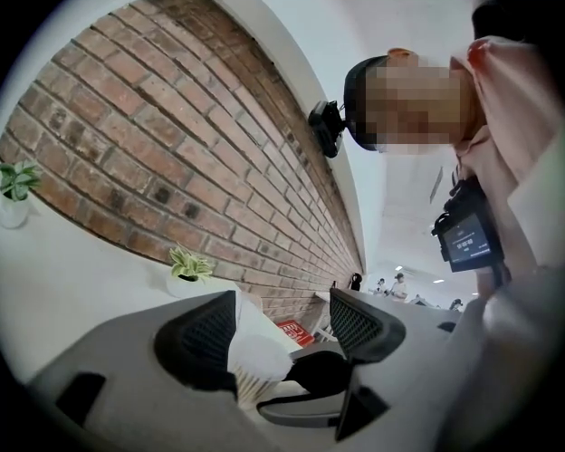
- I'm trying to figure out if point x=280, y=227 or point x=327, y=258 is closer to the camera. Which? Reply in plain English.
- It's point x=280, y=227.
- I need to know: is point x=210, y=232 over 65 centimetres from the camera?
- Nope.
- Does the gap between the lens and point x=318, y=99 exceed 90 centimetres?
- Nope.
- Depth-wise, which is further back, point x=268, y=177 or point x=315, y=292? Reply in plain English.
- Point x=315, y=292, by depth.
- Need depth of point x=313, y=318 from the camera. [centimetres] Round it. Reply in plain English.
- Estimated at 123 centimetres.
